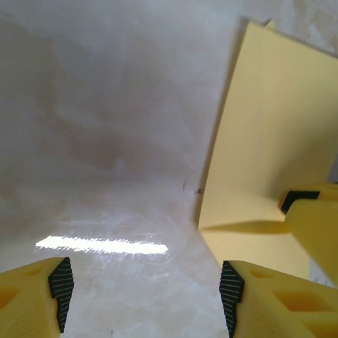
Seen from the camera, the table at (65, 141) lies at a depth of 10.1 cm.
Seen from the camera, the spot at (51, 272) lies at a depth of 7.5 cm.
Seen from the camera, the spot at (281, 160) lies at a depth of 16.0 cm.
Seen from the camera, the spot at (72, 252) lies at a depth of 11.2 cm.
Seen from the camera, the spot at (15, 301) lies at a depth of 6.1 cm.
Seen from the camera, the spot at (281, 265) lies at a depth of 18.5 cm.
